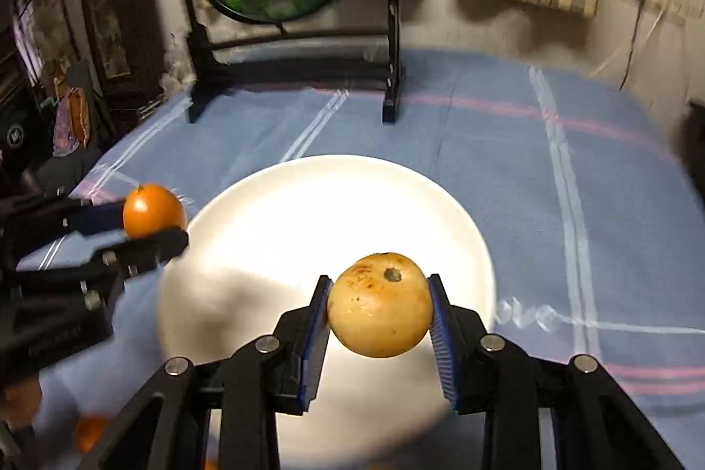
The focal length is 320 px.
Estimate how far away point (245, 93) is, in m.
0.490
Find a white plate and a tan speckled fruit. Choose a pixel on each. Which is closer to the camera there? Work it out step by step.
White plate: at (295, 222), depth ≈ 27.9 cm
Tan speckled fruit: at (381, 299), depth ≈ 9.3 cm
Depths: 9.3 < 27.9
Answer: tan speckled fruit
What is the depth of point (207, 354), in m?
0.189
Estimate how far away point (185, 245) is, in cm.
14.1
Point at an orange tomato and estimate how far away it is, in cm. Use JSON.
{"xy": [152, 208], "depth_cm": 12.9}
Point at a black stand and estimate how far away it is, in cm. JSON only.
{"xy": [358, 70], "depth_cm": 43.3}
